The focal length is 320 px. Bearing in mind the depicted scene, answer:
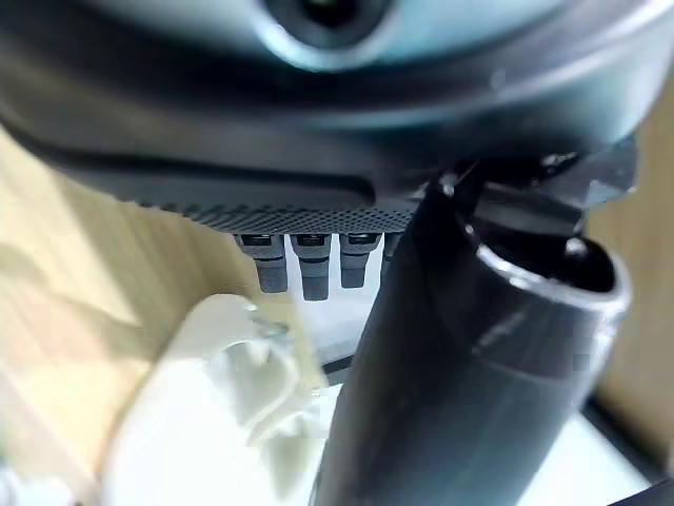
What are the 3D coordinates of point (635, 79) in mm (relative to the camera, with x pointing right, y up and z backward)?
(43, 28, -47)

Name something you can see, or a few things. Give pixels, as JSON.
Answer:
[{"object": "cream slipper", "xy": [212, 423]}]

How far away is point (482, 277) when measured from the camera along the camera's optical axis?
5.3cm

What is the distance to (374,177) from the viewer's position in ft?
0.204

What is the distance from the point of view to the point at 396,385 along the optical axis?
0.066 metres

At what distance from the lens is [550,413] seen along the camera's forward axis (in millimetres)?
60

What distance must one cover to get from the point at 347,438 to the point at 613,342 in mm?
301

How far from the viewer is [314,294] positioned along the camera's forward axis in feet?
0.542

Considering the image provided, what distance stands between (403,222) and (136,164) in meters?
0.062

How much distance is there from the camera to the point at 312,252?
14.0cm

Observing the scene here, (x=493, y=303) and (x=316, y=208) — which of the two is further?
(x=316, y=208)

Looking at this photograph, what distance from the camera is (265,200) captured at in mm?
71

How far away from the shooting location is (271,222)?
85 mm

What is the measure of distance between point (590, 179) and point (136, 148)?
0.265ft

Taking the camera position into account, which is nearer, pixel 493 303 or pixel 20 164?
pixel 493 303

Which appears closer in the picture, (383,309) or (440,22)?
(440,22)

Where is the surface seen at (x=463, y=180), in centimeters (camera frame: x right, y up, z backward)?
(2.1, 1.6, -6.0)
